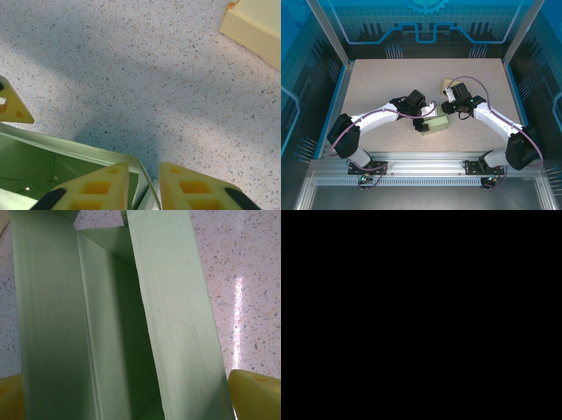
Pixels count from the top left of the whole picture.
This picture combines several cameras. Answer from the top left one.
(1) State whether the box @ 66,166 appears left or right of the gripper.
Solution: left
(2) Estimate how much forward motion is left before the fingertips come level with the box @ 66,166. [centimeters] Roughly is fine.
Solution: 10 centimeters
